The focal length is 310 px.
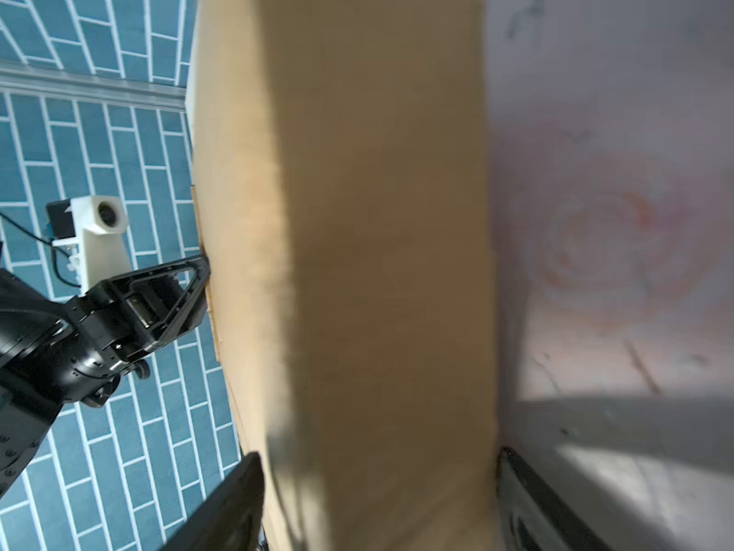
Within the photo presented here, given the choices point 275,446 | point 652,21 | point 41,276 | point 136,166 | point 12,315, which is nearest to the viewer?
point 652,21

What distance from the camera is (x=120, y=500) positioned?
606 millimetres

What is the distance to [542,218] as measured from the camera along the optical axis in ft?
0.27

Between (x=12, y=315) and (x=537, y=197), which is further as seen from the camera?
(x=12, y=315)

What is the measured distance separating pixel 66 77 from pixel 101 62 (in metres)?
0.07

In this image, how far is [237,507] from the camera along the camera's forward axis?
75mm

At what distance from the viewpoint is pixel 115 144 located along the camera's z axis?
2.037ft

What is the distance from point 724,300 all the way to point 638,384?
2.3 centimetres

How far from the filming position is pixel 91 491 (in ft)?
1.91

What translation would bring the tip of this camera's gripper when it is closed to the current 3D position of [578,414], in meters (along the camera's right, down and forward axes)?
(0.056, -0.019, -0.011)

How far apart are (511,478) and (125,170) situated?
2.577 feet

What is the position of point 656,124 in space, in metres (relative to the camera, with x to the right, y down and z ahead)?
(0.058, -0.029, 0.062)

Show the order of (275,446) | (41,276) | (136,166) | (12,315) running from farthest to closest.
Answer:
(136,166)
(41,276)
(12,315)
(275,446)

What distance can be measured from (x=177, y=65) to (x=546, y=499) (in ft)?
2.50

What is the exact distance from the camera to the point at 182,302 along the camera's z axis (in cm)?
28.4

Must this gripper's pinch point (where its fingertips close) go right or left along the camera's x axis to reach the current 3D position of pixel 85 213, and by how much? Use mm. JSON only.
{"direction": "left", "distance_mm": 246}

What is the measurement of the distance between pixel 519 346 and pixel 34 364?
0.41m

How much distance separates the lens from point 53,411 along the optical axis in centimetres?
29.5

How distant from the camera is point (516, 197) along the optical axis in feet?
0.29

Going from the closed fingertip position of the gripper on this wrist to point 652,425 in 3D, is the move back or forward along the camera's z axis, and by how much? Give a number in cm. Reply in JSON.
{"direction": "back", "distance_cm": 2.4}

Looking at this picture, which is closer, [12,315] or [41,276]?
[12,315]

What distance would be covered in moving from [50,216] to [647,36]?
0.39 m

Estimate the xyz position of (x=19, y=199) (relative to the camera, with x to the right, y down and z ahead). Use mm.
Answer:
(-589, -120, 550)

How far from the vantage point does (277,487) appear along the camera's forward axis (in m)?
0.09

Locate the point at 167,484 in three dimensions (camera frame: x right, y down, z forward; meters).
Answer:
(-0.420, 0.412, 0.647)

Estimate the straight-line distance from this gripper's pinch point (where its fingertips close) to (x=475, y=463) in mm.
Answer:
31
